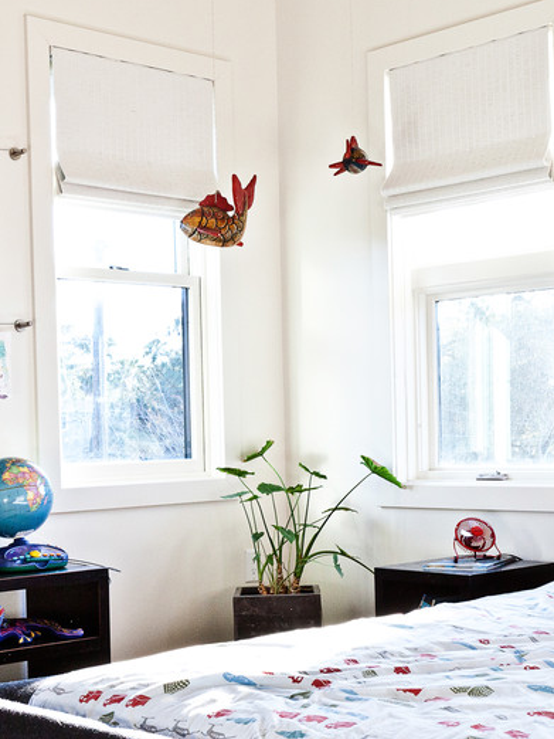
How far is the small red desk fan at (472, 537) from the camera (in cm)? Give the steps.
Edges: (453, 537), (496, 537)
Real span ≈ 14.6 cm
Apparent span = 496 - 453 = 43 px
Focal length ≈ 1230 px
Depth = focal length × real span / apparent span = 1230 × 14.6 / 43 = 417.6 cm
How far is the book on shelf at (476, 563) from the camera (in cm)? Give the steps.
Edges: (421, 565), (519, 560)
Real span ≈ 32.4 cm
Apparent span = √((519 - 421)² + (565 - 560)²) = 98 px
Depth = focal length × real span / apparent span = 1230 × 32.4 / 98 = 406.7 cm
